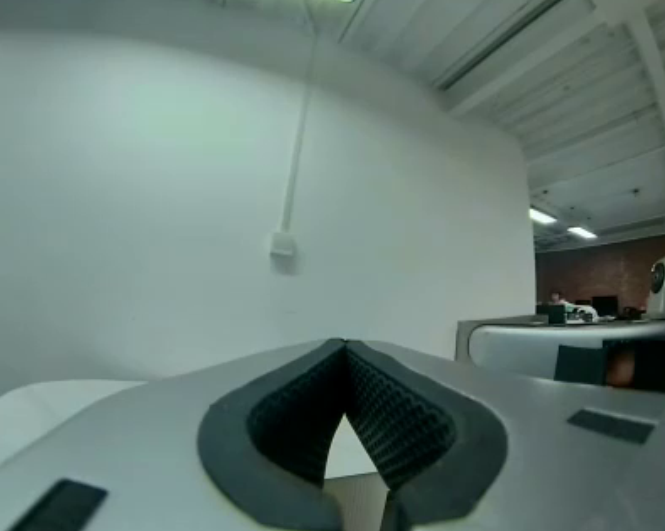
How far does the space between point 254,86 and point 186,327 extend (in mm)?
1047

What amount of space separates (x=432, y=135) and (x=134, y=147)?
153.4 centimetres

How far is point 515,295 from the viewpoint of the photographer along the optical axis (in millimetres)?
1582

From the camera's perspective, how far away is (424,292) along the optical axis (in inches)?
49.46

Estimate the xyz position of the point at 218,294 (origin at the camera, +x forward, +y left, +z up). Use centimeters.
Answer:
(90.8, 41.8, -11.4)

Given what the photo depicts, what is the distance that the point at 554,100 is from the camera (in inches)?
48.90

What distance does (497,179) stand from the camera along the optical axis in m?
1.557

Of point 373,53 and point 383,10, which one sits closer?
point 383,10

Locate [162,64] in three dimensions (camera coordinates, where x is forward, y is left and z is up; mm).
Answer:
(778, 767, 844)

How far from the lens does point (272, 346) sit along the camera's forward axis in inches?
38.59

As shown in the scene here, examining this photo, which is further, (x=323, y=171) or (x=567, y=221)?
(x=567, y=221)

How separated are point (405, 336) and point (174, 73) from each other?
161.3 cm

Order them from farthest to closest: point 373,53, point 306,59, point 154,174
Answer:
point 373,53
point 306,59
point 154,174

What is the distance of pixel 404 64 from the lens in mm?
1245

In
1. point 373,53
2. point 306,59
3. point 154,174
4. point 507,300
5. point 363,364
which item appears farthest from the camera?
point 507,300

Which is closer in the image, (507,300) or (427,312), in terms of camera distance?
(427,312)

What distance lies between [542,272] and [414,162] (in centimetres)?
617.5

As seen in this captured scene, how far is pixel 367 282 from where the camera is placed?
1137 millimetres

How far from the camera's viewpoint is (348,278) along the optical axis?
110.3 centimetres

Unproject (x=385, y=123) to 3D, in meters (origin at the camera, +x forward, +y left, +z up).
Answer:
(1.198, -0.286, 0.751)

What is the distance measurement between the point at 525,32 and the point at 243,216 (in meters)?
1.733

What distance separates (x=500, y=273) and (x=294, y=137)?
1514 millimetres

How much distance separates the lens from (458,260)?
1357 millimetres
